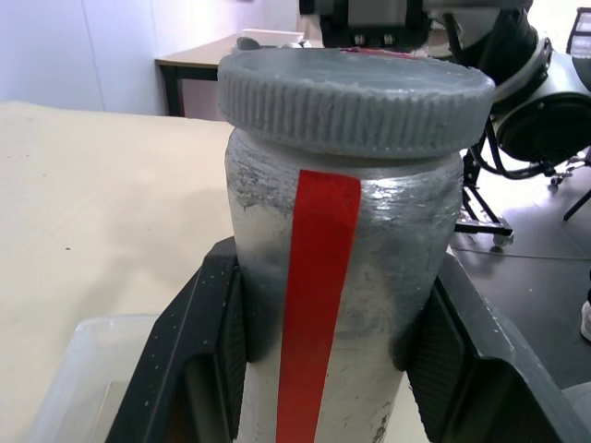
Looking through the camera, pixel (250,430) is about 3.6 inches away.
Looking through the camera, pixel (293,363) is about 2.8 inches away.
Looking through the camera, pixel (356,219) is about 2.2 inches away.
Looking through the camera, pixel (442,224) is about 2.4 inches away.
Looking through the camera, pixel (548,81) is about 10.4 inches away.
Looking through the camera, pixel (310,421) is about 3.0 inches away.
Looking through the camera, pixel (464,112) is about 2.2 inches away.
